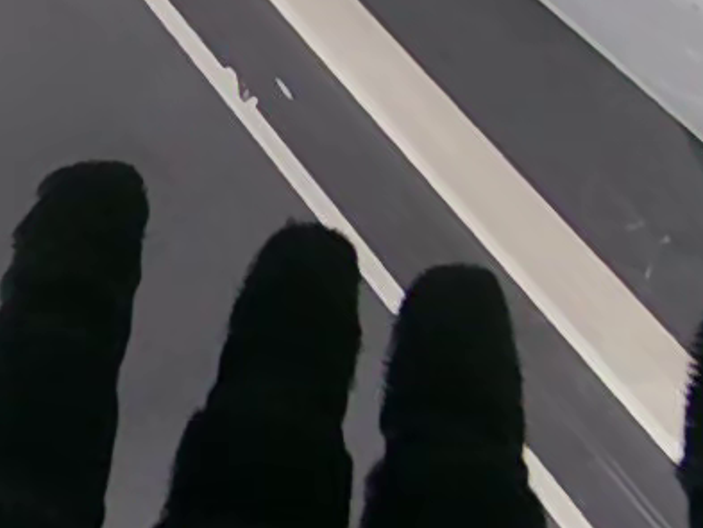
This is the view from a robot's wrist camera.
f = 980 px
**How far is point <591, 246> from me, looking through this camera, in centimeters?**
52.2

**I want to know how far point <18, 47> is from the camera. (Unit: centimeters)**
59.3

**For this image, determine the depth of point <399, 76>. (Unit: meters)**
0.548

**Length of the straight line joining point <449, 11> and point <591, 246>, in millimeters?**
142

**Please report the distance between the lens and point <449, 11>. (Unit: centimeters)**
54.9

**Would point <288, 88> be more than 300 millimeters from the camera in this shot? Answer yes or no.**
Yes.

